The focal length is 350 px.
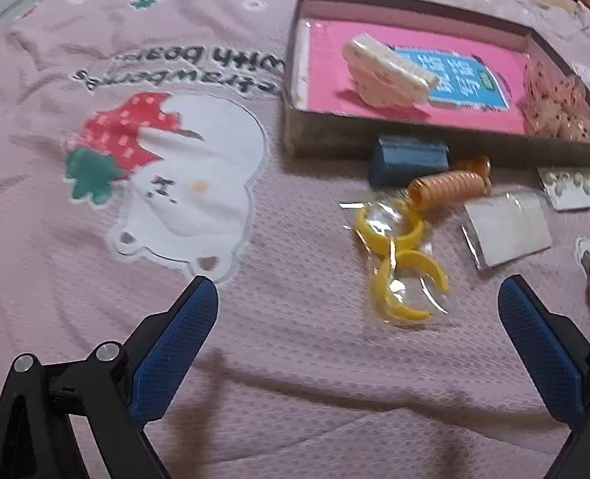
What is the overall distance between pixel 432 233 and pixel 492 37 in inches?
12.70

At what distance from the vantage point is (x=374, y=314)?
0.161 m

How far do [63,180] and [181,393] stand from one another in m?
0.157

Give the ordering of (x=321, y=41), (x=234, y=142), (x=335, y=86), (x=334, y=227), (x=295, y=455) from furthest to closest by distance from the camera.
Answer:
1. (x=321, y=41)
2. (x=335, y=86)
3. (x=234, y=142)
4. (x=334, y=227)
5. (x=295, y=455)

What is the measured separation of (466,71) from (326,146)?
195mm

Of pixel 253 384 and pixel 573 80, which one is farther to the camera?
pixel 573 80

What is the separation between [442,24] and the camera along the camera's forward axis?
320 mm

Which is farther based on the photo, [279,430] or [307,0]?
[307,0]

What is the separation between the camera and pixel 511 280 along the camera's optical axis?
0.317 feet

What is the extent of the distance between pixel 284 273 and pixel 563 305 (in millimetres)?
165

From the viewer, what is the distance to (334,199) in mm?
200

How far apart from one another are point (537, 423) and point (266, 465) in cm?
13.2

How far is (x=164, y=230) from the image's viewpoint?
0.586ft

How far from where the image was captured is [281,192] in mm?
201

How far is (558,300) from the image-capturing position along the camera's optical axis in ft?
0.528

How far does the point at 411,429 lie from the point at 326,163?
16.3 cm

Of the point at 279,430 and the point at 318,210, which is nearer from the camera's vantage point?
the point at 279,430

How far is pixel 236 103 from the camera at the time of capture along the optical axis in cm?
24.5

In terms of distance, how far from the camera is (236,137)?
0.741 feet

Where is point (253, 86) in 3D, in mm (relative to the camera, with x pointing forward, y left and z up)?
(257, 37, 121)

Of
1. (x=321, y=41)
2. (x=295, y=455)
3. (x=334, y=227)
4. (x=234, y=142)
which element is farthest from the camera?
(x=321, y=41)

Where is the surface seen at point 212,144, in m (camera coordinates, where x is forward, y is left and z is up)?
(0.219, 0.056, 0.061)

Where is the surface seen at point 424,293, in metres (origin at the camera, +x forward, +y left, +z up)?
(0.167, -0.065, -0.029)
